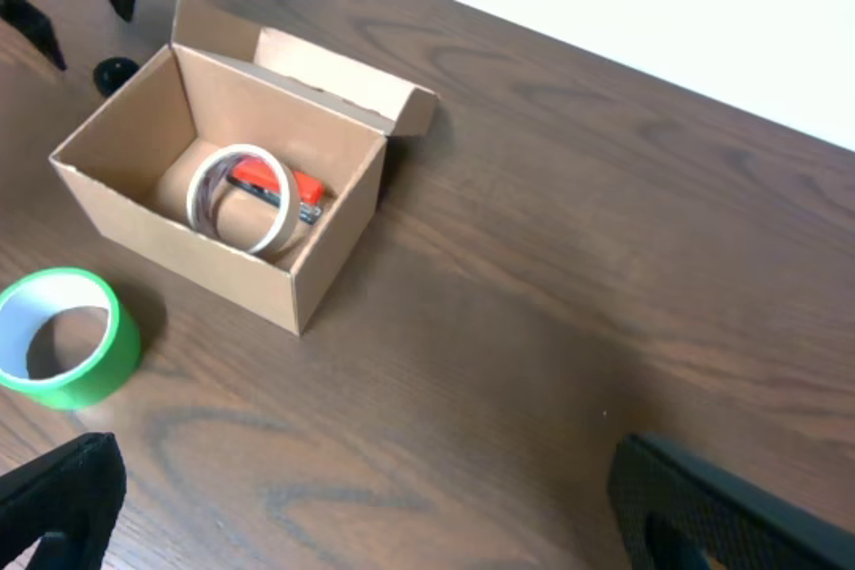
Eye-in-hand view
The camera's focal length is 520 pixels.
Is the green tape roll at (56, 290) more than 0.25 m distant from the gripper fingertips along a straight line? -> yes
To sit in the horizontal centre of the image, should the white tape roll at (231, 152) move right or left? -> right
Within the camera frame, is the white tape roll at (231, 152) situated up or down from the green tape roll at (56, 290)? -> up
